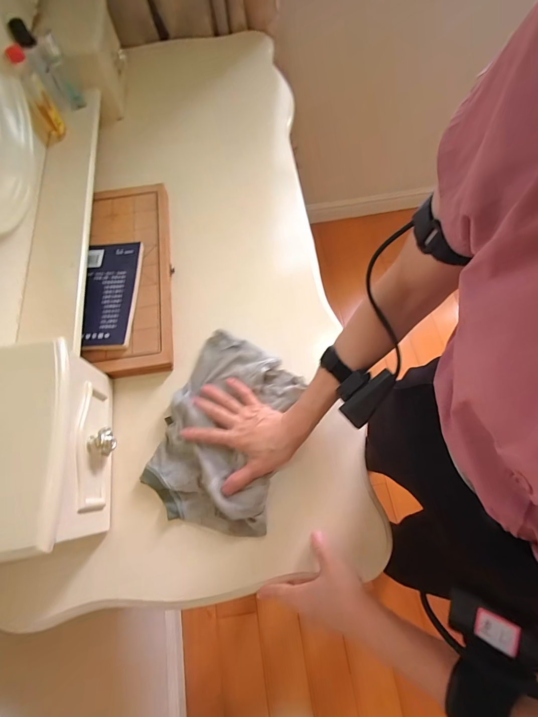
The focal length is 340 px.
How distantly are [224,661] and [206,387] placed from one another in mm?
1459

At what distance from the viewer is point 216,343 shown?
1.645ft

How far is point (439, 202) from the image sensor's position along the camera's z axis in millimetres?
250

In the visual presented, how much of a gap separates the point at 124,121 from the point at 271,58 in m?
0.425

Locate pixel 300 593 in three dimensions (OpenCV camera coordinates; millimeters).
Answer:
(31, 235, 335)

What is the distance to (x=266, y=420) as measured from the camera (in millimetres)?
428

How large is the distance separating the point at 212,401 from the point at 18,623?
33.9cm

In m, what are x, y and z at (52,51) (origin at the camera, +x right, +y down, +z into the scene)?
(-0.375, -0.531, 0.581)

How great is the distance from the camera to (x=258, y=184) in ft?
3.683

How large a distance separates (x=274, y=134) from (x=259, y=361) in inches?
32.98

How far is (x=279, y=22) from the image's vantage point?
87.0 centimetres

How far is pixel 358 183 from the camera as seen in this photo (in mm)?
1507

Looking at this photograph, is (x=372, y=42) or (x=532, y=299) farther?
(x=372, y=42)

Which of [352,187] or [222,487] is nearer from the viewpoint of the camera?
[222,487]

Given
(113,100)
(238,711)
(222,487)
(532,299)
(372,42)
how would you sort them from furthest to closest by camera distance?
1. (238,711)
2. (372,42)
3. (113,100)
4. (222,487)
5. (532,299)

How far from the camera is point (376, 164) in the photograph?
144.2 centimetres

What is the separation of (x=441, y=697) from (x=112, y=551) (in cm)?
36.3

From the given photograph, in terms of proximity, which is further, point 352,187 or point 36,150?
point 352,187

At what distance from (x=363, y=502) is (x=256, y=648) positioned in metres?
1.513

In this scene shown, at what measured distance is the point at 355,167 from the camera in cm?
142.3

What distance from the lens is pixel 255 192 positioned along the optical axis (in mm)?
1143

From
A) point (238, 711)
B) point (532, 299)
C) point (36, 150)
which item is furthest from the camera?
point (238, 711)

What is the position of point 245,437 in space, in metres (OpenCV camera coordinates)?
(-0.030, 0.098, 0.417)
